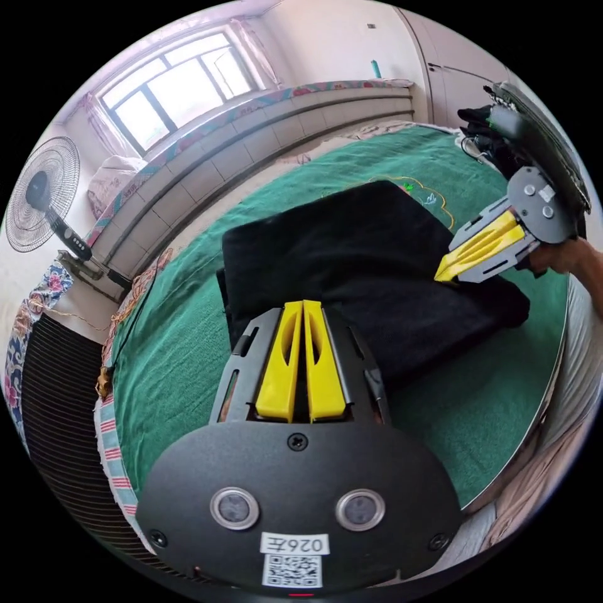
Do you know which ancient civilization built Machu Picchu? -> The Inca
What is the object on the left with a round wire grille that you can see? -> An electric fan
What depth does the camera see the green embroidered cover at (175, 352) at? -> 31.3cm
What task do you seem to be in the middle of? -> Folding a black cloth item
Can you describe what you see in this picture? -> Two grippers with yellow fingers are over a folded black cloth item on a green cover, in a room with a bright window and a fan.
